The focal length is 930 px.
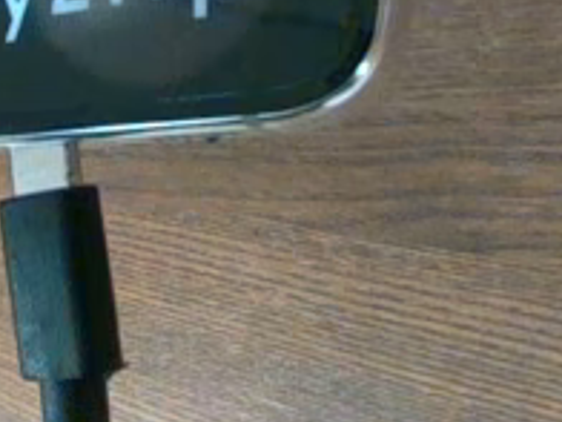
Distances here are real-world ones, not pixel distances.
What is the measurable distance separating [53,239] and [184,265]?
0.556ft

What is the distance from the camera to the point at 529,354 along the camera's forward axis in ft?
0.680

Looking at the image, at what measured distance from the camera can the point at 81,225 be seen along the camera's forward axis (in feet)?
0.305

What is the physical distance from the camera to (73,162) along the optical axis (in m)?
0.094

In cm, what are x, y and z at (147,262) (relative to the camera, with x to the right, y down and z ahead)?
(-3.9, 1.5, 26.9)

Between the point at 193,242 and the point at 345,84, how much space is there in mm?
187

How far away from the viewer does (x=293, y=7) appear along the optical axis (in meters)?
0.080

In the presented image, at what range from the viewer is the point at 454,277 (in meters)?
0.220

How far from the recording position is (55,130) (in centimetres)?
8.8

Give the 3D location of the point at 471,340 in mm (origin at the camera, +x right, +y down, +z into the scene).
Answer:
(40, 28, 215)

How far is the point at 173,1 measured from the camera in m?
0.084

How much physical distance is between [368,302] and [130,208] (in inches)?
3.33

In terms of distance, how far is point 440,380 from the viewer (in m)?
0.216

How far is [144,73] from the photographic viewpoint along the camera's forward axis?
8.5 centimetres

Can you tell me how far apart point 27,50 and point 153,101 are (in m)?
0.016

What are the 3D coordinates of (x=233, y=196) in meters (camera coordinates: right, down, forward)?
(-0.014, -0.004, 0.259)
